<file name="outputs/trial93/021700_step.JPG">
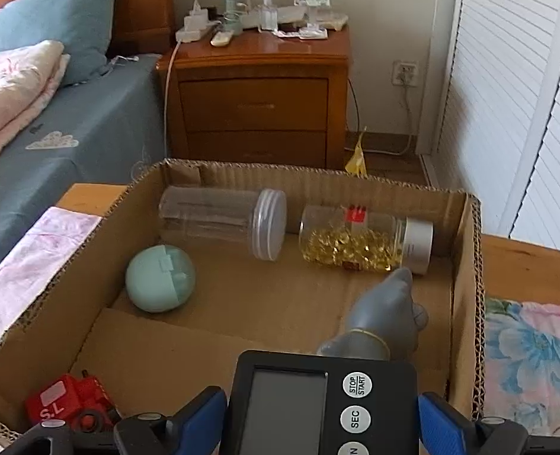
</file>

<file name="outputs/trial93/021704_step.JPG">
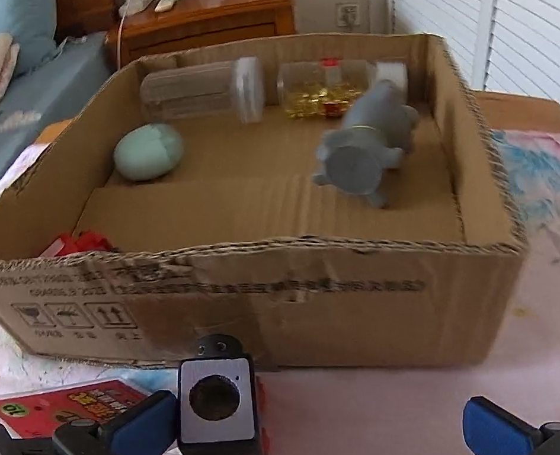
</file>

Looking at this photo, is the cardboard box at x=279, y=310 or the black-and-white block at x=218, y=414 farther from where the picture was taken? the cardboard box
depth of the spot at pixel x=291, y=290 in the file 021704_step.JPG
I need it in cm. 15.3 cm
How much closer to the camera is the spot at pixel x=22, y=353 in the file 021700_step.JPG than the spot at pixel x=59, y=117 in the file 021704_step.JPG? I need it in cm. 58.7 cm
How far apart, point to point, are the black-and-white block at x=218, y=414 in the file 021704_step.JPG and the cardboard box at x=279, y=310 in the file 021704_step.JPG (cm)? 4.5 cm
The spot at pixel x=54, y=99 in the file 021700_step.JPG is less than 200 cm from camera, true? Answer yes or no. yes
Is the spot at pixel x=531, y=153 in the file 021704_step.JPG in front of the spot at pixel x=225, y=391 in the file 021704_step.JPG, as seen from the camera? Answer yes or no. no
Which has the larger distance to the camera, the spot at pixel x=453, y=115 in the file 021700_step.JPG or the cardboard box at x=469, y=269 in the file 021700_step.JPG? the spot at pixel x=453, y=115 in the file 021700_step.JPG
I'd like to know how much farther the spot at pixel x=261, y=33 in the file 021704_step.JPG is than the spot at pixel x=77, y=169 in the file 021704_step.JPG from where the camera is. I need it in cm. 75.5 cm
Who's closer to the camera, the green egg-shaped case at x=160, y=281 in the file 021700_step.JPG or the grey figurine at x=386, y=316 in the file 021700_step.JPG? the grey figurine
